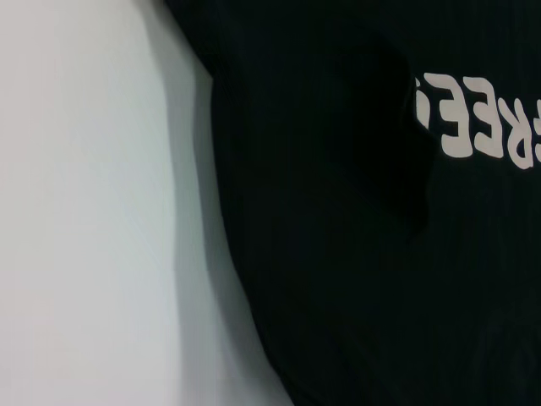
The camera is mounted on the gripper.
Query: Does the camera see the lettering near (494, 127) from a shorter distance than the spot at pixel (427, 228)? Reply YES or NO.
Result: NO.
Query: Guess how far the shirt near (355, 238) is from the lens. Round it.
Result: 24 cm.
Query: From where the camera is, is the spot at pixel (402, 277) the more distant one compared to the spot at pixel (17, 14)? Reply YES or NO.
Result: YES.
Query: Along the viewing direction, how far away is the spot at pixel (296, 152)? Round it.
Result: 23 cm.
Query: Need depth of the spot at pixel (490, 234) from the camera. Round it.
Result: 31 cm.
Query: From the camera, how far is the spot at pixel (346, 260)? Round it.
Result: 24 cm.
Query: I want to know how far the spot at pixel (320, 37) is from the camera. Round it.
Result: 25 cm.
